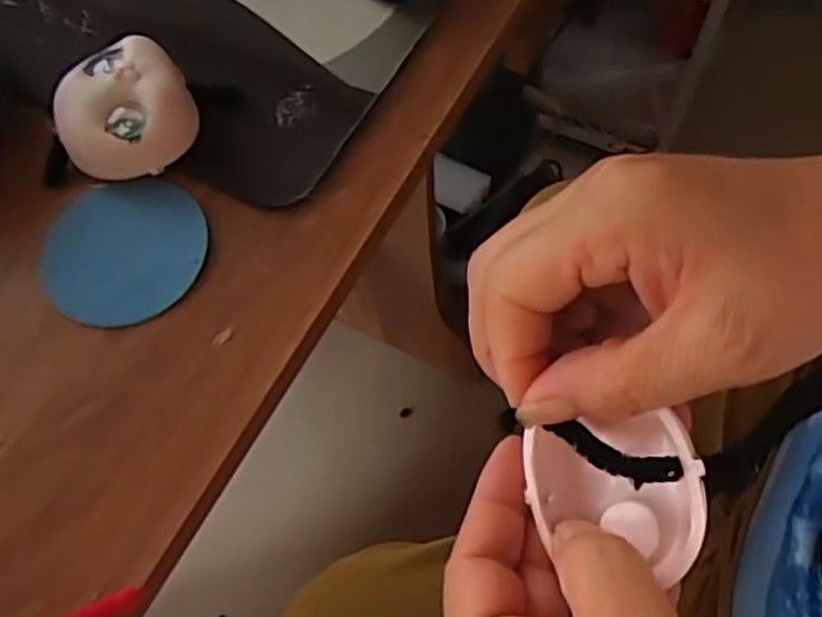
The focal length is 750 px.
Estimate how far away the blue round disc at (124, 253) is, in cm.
26.0
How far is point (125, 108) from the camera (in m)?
0.26
